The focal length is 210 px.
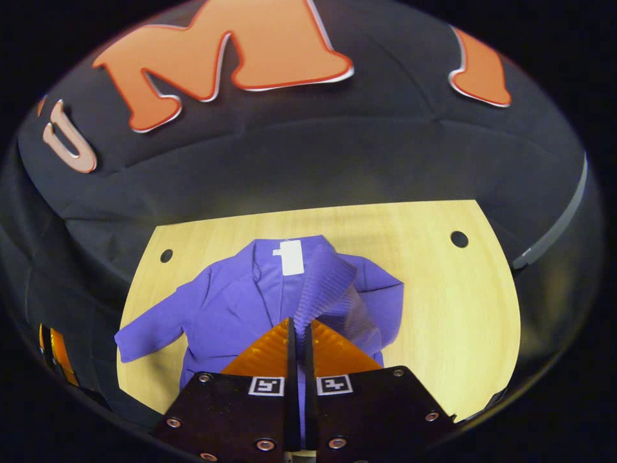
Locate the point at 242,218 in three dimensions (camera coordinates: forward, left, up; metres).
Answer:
(0.571, 0.188, 0.042)

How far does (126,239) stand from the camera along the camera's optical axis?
545 millimetres

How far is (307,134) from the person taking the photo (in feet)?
0.986

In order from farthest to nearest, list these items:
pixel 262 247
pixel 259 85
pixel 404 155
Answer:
1. pixel 262 247
2. pixel 404 155
3. pixel 259 85

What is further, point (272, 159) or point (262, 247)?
point (262, 247)

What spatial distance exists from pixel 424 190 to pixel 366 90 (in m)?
0.328

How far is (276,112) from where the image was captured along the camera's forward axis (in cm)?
25.7

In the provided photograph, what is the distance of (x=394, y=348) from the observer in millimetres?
304

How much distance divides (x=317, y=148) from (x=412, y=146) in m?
0.176

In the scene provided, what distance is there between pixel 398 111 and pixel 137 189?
1.952 feet

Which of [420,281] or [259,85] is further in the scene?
[420,281]

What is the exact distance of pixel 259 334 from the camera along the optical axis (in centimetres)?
33.6

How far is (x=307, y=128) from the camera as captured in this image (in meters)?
0.291

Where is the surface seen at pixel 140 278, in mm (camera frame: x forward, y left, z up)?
(478, 526, -164)

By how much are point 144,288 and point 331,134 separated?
65.6 centimetres

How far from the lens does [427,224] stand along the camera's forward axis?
475mm

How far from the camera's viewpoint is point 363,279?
0.400m

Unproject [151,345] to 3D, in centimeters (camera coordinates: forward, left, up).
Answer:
(31.6, 37.3, -31.3)

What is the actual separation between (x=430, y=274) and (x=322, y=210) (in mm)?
327

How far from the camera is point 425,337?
304mm

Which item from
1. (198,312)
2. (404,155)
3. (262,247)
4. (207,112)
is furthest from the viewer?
(262,247)

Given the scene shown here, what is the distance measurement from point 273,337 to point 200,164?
0.377 metres

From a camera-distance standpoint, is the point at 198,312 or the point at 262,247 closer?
the point at 198,312
